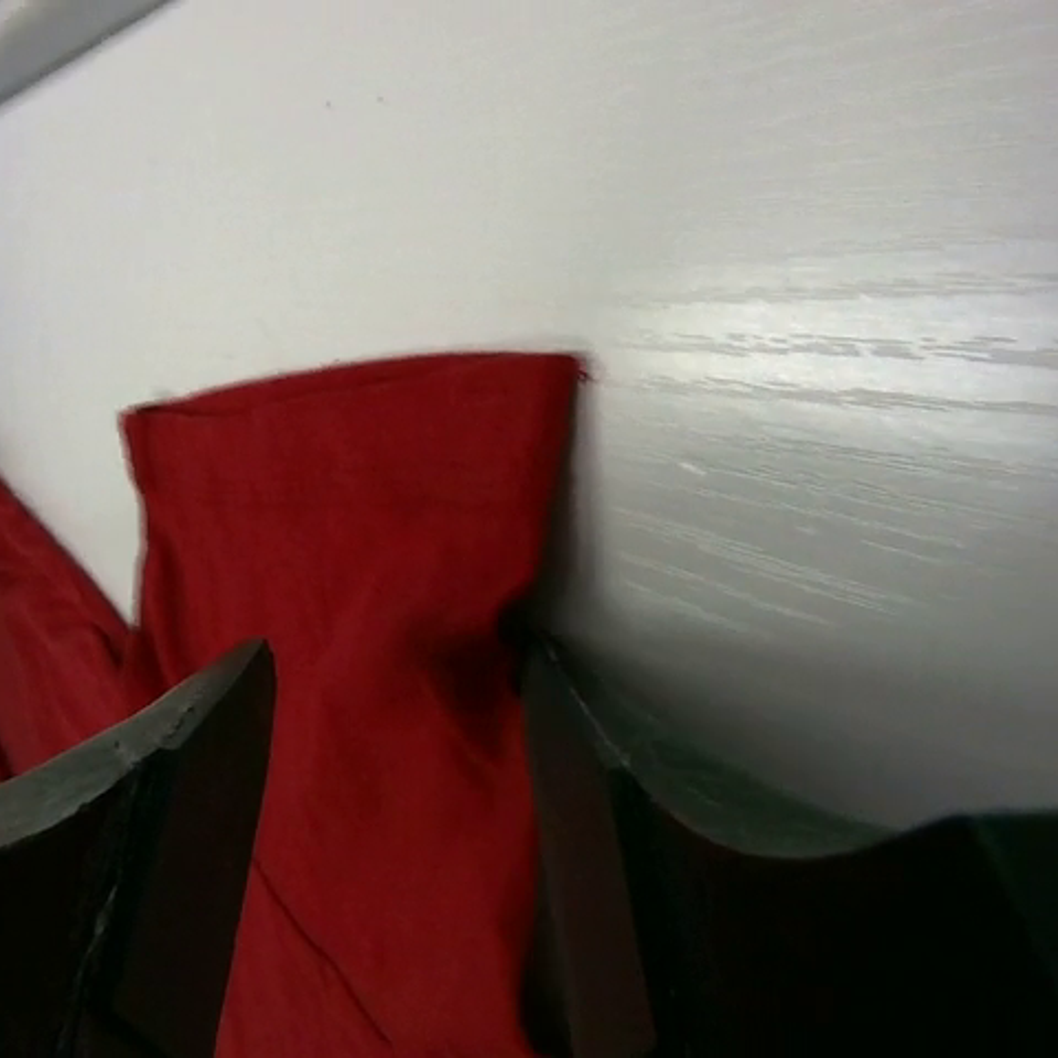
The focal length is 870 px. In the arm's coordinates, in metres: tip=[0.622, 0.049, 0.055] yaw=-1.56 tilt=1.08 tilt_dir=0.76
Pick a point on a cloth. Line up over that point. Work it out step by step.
Cloth: pixel (351, 516)
Going straight down, the gripper lands at: (473, 631)
Error right in the picture ≈ -0.041 m
Error up in the picture ≈ 0.016 m
Picture right, in the arm's axes = (cos(yaw), sin(yaw)) = (cos(-1.56), sin(-1.56)) = (0.011, -1.000)
Picture up, in the arm's axes = (-sin(yaw), cos(yaw)) = (1.000, 0.011)
Move = error right · picture right + error up · picture up = -0.041 · (0.011, -1.000) + 0.016 · (1.000, 0.011) = (0.016, 0.041) m
New position = tip + move = (0.622, 0.049) + (0.016, 0.041) = (0.638, 0.090) m
Length of the move = √(0.016² + 0.041²) = 0.044 m
Already lined up (within 0.02 m)? 0.044 ≥ 0.02, so no
